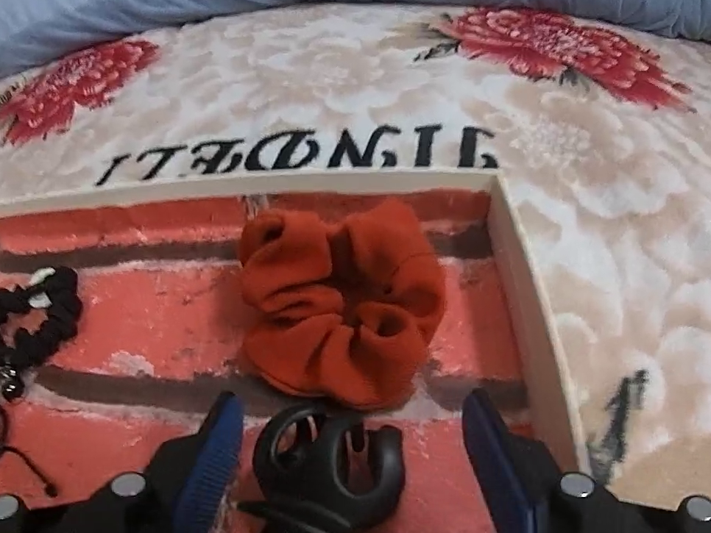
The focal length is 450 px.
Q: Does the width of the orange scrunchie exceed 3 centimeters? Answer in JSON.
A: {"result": true}
